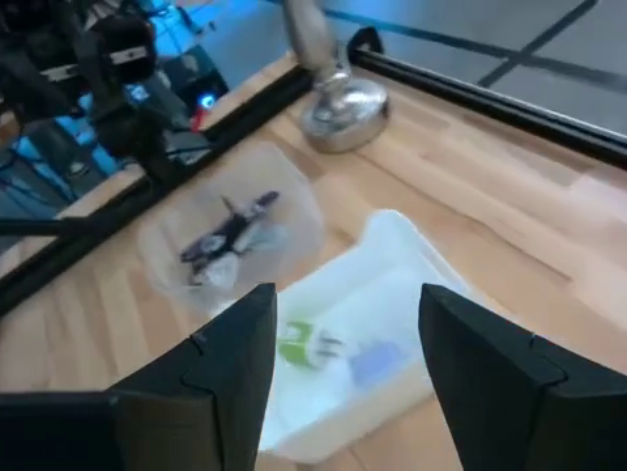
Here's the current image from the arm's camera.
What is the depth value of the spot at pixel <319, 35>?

The camera is 52.7 centimetres from the spot at pixel <319, 35>.

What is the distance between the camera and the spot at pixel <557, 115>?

Depth: 47.3 centimetres.

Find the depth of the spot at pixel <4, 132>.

Maybe 146.1 centimetres.

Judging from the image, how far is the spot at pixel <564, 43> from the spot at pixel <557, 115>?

roughly 207.4 centimetres

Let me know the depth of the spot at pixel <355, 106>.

About 59.4 centimetres.

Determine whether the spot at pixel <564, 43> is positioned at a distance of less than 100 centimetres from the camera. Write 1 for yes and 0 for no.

0

